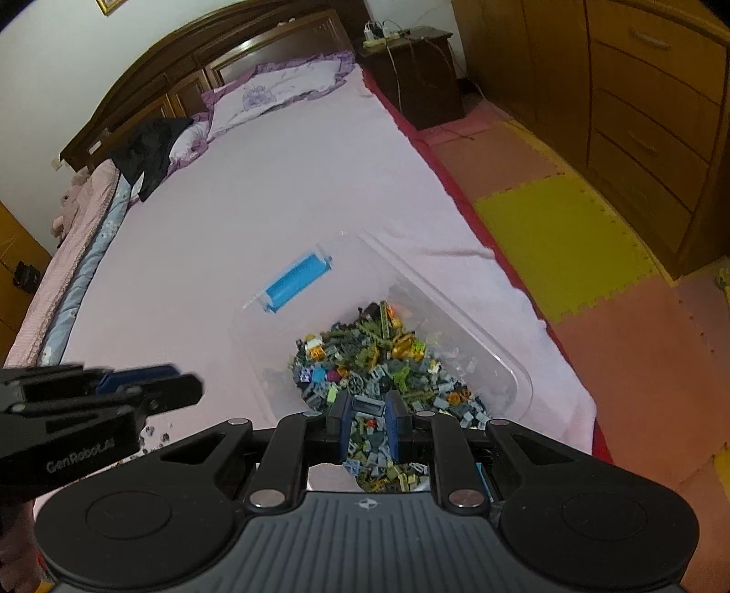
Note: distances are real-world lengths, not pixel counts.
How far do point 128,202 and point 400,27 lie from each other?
1.772m

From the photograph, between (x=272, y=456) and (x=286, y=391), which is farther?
(x=286, y=391)

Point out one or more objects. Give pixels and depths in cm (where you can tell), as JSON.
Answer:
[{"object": "pillow", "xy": [274, 91], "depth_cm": 135.6}, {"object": "clear plastic bin", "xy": [511, 365]}, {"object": "small dark grey-blue brick", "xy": [367, 405]}, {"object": "nightstand", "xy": [411, 69], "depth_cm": 134.2}]

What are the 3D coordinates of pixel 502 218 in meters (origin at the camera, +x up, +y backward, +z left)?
(0.370, -1.166, -0.489)

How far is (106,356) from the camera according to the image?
68.6cm

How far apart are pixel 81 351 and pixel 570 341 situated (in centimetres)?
149.0

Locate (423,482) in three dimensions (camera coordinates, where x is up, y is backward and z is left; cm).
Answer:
(-16.6, -31.0, -5.3)

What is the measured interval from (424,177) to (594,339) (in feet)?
2.173

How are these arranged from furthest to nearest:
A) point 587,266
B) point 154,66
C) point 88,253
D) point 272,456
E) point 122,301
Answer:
point 154,66 > point 88,253 > point 587,266 > point 122,301 > point 272,456

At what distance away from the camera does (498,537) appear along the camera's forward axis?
0.046 metres

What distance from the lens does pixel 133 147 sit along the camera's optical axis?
4.537ft

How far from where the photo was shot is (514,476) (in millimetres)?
64

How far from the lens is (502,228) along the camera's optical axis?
1139mm

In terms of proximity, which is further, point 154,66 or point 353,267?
point 154,66

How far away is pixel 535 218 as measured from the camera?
111.9cm

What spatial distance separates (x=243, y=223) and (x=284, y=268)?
259 millimetres

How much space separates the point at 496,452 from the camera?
0.080 m

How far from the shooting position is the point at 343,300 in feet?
1.624
